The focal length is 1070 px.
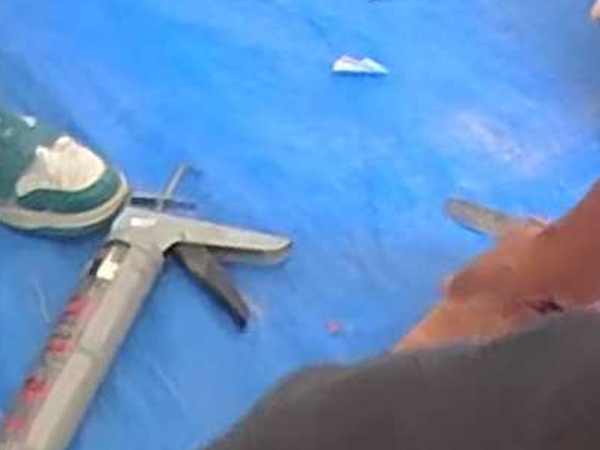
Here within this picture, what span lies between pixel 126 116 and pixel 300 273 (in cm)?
24.3

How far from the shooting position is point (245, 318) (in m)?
0.880

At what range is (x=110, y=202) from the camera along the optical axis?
91.5 cm

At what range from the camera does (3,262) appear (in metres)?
0.899

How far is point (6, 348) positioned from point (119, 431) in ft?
0.383

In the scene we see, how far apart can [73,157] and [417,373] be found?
2.231 ft

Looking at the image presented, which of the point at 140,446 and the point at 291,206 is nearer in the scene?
the point at 140,446

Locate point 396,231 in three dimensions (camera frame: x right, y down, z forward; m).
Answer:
(0.085, 0.005, 0.952)

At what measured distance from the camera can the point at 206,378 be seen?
0.845 m

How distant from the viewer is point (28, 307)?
870 mm

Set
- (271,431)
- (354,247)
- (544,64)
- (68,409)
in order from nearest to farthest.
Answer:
(271,431)
(68,409)
(354,247)
(544,64)

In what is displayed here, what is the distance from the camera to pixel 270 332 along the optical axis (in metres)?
0.877

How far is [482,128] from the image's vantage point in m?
1.038

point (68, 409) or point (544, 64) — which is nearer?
point (68, 409)

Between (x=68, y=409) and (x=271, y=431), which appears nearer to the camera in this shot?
(x=271, y=431)

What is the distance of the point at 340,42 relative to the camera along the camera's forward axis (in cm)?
111.3

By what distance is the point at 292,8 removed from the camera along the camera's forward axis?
3.756 feet

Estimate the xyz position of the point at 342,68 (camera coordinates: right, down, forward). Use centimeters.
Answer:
(4.4, -15.9, 108.0)

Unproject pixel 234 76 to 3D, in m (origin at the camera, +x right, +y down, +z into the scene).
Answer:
(-0.066, -0.150, 1.067)

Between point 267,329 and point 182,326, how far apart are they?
0.225 feet

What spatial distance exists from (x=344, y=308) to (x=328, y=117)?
226 millimetres

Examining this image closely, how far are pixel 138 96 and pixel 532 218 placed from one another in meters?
0.390

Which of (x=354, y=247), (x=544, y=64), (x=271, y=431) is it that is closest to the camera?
(x=271, y=431)
